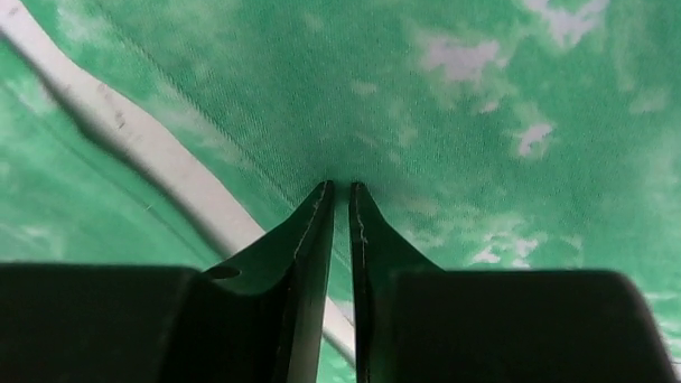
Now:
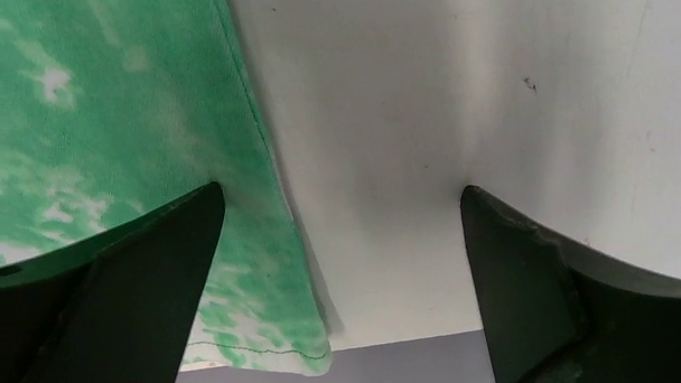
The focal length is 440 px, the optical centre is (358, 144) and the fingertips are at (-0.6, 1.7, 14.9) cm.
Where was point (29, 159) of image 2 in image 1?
[478, 210]
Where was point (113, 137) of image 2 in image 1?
[577, 180]
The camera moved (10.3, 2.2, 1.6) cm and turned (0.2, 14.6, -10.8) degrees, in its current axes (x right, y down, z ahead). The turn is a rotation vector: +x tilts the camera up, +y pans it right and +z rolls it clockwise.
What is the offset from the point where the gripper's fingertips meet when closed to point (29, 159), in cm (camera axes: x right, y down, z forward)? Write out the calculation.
Match in image 1: (478, 210)
Lens distortion: small
Without the rotation = (478, 210) rotated by (-0.2, -14.6, 10.8) degrees = (350, 220)
Shift in x = 350 - 29 = 321 px
Pixels from centre = 350 - 358 = -8 px
Depth = (focal length * move right - pixels from centre * move ahead) / shift = (440 * 10.3 - (-8) * 1.6) / 321 = (4532 - (-12.8)) / 321 = 4544.8 / 321 = 14.2 cm
Right of the camera: about -10.8 cm
Down from the camera: about 0.5 cm
From the fingertips = (right, down, depth) - fingertips = (-10.8, 0.5, 14.2) - (-0.6, 1.7, 14.9) = (-10.2, -1.2, -0.7) cm
Would the fingertips close on that exact spot? no
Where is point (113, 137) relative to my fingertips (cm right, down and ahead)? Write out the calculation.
Match in image 1: (577, 180)
Lens distortion: small
Without the rotation = (577, 180) rotated by (-0.2, -14.6, 10.8) degrees = (442, 206)
Shift in x = 442 - 113 = 329 px
Pixels from centre = 442 - 358 = 84 px
Depth = (focal length * move right - pixels from centre * move ahead) / shift = (440 * 10.3 - 84 * 1.6) / 329 = (4532 - 134.4) / 329 = 4397.6 / 329 = 13.4 cm
Right of the camera = (x - centre x) * depth / focal length = (113 - 358) * 13.4 / 440 = -7.5 cm
Down from the camera = (y - centre y) * depth / focal length = (137 - 144) * 13.4 / 440 = -0.2 cm
From the fingertips = (right, down, depth) - fingertips = (-7.5, -0.2, 13.4) - (-0.6, 1.7, 14.9) = (-6.9, -1.9, -1.5) cm
Would the fingertips close on that exact spot? no
